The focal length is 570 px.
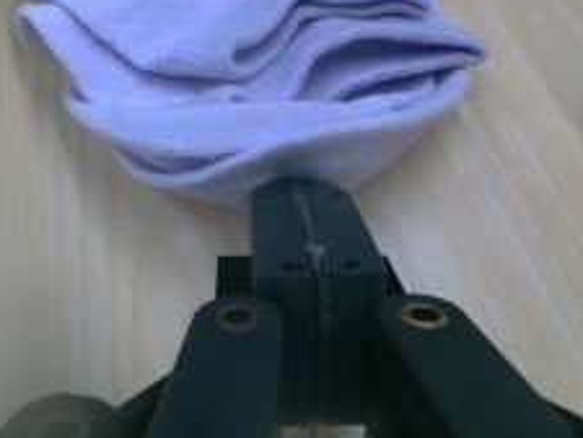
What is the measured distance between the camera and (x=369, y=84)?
0.104m

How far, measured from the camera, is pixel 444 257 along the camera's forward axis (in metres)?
0.118

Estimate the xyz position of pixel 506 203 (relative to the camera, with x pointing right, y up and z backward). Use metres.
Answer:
(0.046, 0.003, -0.124)

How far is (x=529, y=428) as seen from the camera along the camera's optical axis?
0.054 meters

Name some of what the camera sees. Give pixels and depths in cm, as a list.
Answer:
- sock (255, 40): 10.0 cm

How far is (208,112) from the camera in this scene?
0.093 metres

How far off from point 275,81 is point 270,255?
0.128 ft

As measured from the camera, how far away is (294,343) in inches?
2.88

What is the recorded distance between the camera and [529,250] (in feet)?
0.391

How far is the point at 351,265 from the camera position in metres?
0.074

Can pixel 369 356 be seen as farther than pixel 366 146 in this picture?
No

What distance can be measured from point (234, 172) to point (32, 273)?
2.09 inches

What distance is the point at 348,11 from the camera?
0.354ft

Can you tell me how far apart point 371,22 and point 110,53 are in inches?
2.02

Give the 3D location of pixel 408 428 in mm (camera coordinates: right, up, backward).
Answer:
(13, -23, -65)

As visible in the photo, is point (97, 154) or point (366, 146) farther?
point (97, 154)

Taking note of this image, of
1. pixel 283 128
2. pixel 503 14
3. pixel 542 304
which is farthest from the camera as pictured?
pixel 503 14
